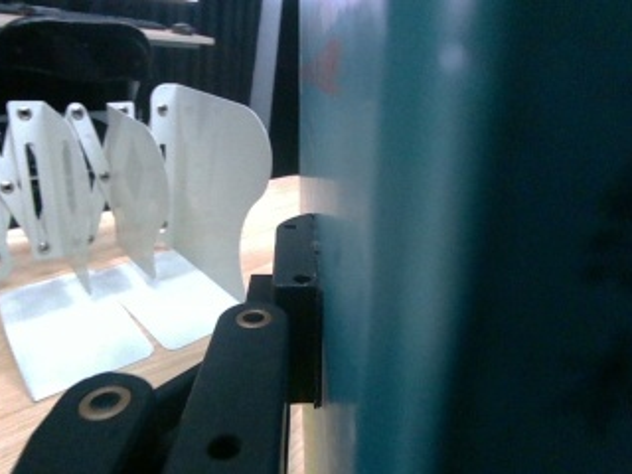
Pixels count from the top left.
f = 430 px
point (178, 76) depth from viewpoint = 206.7 cm
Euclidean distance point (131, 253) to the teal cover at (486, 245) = 38.7 cm
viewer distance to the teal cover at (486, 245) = 4.1 cm
